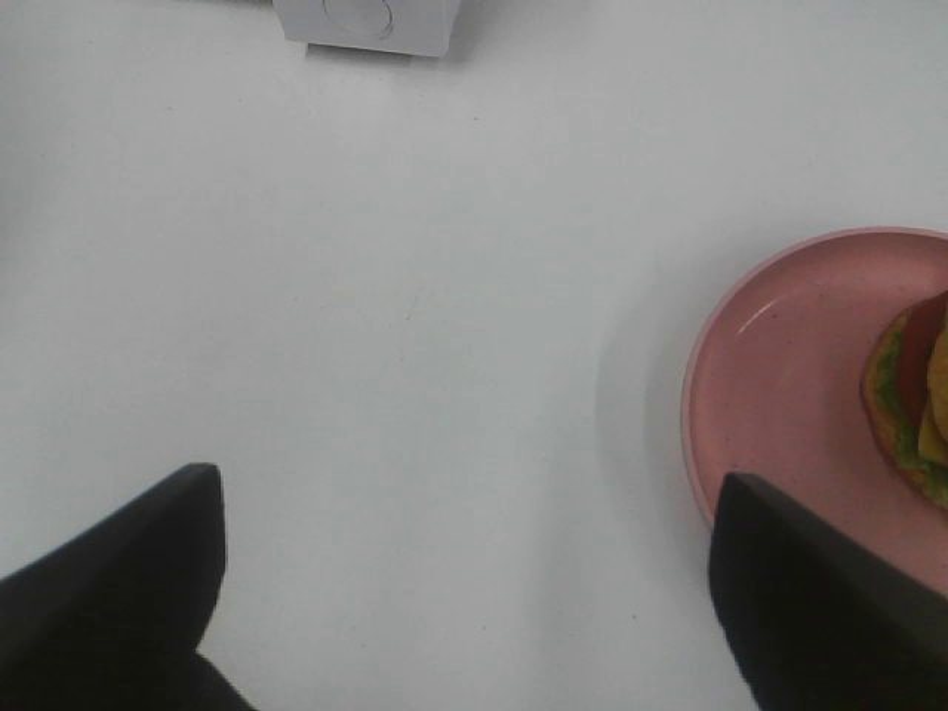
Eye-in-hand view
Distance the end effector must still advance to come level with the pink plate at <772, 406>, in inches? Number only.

8.2

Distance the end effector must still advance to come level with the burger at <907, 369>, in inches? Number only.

7.4

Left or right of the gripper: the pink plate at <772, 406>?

right

